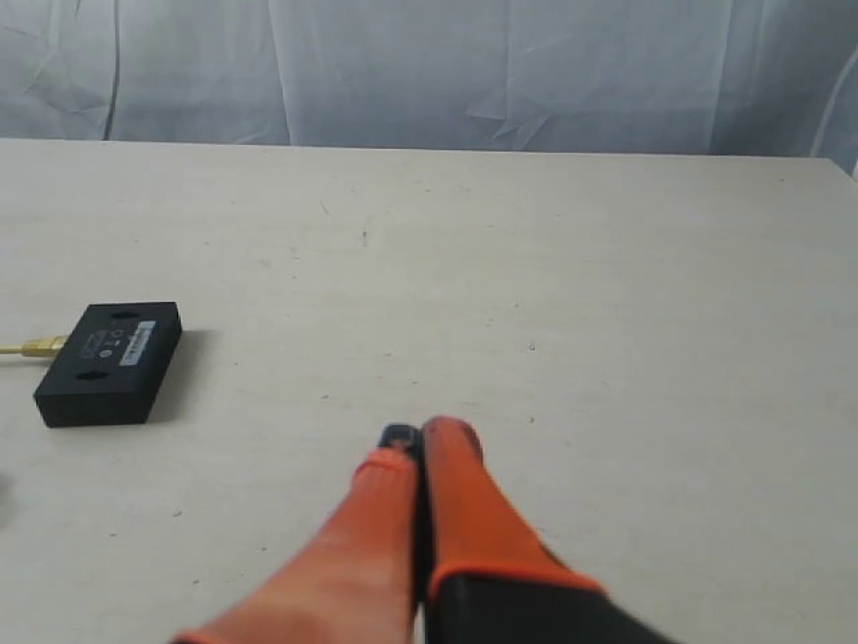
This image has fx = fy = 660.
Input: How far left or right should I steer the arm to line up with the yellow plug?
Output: 22.3 cm to the left or so.
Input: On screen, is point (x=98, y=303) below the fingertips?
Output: No.
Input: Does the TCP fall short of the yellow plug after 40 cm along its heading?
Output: no
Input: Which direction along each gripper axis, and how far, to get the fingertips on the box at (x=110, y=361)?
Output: Go 17.0 cm to the left, 9.0 cm down and 22.9 cm forward.
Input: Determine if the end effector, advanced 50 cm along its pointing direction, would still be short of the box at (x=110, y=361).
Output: no
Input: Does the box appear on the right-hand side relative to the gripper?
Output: no
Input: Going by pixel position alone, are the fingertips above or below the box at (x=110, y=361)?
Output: In the photo, the fingertips are below the box at (x=110, y=361).
